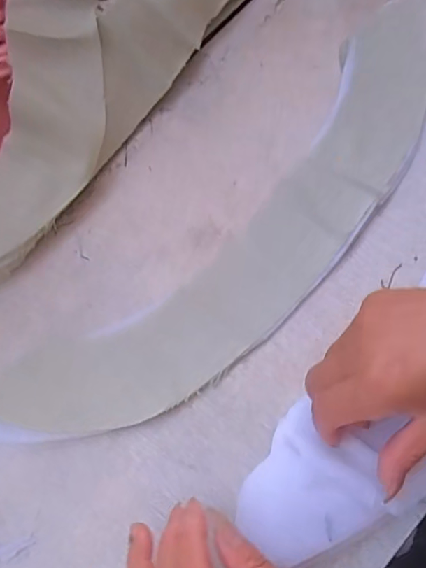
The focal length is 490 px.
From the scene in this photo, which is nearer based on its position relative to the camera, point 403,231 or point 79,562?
point 79,562

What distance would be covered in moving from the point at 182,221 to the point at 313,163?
0.102 meters

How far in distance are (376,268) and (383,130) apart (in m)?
0.104

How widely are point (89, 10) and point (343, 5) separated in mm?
200

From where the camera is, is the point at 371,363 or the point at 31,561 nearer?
the point at 371,363

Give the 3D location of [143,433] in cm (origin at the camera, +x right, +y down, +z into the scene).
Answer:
(-4.5, 9.8, 30.4)

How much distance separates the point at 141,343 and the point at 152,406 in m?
0.043

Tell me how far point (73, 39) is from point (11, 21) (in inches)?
1.59

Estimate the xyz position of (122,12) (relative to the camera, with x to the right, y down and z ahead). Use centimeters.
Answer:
(-5.9, -17.3, 35.9)

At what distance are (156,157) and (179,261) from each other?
0.084 m

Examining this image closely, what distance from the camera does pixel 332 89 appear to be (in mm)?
392

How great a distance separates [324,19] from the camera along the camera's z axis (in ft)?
1.392

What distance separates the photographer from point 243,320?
329 mm

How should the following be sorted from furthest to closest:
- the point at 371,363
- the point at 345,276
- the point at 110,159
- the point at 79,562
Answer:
the point at 110,159 → the point at 345,276 → the point at 79,562 → the point at 371,363

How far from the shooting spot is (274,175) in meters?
0.368

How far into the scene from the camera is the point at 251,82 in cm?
40.5

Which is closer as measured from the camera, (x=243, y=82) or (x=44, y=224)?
(x=44, y=224)

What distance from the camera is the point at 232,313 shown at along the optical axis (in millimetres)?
331

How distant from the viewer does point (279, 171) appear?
0.369 meters

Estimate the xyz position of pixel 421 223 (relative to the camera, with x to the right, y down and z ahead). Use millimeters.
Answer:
(149, -40, 356)

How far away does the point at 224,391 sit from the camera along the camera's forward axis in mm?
315

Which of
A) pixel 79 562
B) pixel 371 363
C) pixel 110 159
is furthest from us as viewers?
pixel 110 159

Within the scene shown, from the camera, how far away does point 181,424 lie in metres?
0.307
